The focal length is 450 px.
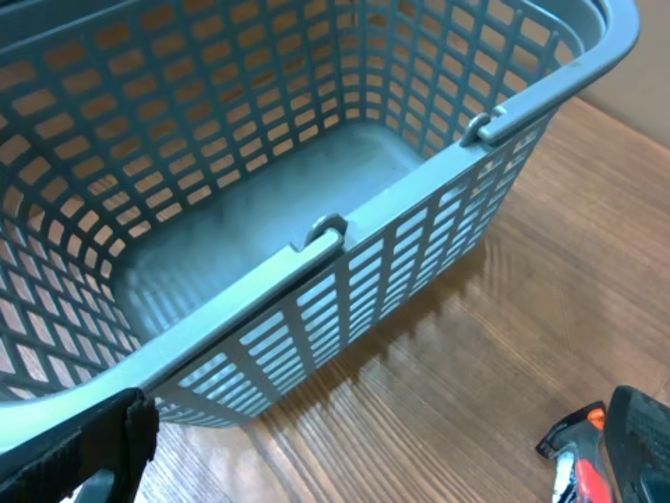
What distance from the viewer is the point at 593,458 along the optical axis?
35.6cm

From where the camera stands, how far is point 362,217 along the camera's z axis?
0.674 feet

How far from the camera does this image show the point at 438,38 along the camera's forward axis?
0.42 meters

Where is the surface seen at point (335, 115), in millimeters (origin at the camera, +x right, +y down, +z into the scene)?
(2, -165, 551)

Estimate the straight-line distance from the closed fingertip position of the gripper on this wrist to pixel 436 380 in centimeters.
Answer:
36.1

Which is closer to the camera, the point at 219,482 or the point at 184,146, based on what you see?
the point at 219,482

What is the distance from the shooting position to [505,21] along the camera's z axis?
352 millimetres

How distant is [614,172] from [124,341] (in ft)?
1.92

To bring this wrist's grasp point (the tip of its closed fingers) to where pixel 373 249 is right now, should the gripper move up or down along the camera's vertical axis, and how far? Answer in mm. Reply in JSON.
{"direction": "up", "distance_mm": 35}

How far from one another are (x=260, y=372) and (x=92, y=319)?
6.19 inches

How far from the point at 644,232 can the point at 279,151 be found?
0.44 meters

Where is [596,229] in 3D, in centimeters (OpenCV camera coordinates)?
(31.0, -2.6, 50.6)

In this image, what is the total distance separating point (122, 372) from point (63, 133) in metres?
0.29

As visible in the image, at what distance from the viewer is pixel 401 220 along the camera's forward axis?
213 mm

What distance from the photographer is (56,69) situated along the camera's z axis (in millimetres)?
353

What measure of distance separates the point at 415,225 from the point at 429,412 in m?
0.22

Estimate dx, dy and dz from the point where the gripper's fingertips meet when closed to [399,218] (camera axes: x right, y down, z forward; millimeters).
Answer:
(22, -49, 114)

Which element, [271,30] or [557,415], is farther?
[271,30]

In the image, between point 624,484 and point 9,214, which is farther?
point 9,214

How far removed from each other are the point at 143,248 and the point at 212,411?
24.9 centimetres

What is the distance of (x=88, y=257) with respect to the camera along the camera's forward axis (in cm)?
44.5

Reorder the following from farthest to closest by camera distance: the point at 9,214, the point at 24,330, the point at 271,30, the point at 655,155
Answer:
the point at 655,155 → the point at 271,30 → the point at 9,214 → the point at 24,330

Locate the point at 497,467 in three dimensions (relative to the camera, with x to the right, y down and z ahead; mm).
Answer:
(145, 192, 388)

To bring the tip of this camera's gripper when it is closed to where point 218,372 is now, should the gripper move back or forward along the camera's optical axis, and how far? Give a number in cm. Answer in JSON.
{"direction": "forward", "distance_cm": 16.6}

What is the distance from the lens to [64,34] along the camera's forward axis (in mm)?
342

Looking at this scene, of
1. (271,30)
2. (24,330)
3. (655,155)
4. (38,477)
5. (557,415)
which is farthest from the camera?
(655,155)

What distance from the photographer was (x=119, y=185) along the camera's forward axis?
44.2 cm
